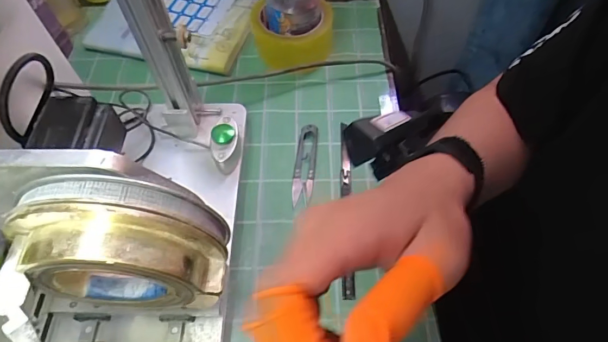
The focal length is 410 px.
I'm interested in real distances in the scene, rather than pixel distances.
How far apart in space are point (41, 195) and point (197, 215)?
3.02 inches

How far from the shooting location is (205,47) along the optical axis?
519 mm

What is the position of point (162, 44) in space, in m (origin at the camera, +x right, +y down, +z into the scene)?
(-0.121, -0.108, 0.347)

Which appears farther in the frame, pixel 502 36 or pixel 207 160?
pixel 502 36

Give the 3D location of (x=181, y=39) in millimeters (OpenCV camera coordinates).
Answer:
(-104, -111, 345)

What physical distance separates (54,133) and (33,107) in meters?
0.071

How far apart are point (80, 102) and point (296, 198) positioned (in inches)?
8.41

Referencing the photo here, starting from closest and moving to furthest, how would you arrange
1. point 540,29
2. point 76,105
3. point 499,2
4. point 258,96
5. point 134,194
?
point 134,194, point 76,105, point 258,96, point 540,29, point 499,2

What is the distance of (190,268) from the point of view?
0.223 meters

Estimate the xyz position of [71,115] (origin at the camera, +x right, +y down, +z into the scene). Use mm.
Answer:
(-192, -46, 336)

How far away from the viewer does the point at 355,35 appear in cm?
54.0

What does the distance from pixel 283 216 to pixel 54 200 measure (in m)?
0.241

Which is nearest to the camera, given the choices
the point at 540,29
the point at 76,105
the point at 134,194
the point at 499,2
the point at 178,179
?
the point at 134,194

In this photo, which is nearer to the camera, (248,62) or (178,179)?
(178,179)

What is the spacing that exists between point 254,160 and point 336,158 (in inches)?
3.56

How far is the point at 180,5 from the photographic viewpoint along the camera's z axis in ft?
1.826

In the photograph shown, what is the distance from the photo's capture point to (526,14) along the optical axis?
55.9 centimetres

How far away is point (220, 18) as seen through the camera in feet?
1.777

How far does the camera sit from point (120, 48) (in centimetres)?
53.0

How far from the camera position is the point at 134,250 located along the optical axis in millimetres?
201

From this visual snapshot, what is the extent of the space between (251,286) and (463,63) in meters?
0.534

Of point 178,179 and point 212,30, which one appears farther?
point 212,30

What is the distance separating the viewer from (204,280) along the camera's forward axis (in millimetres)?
239
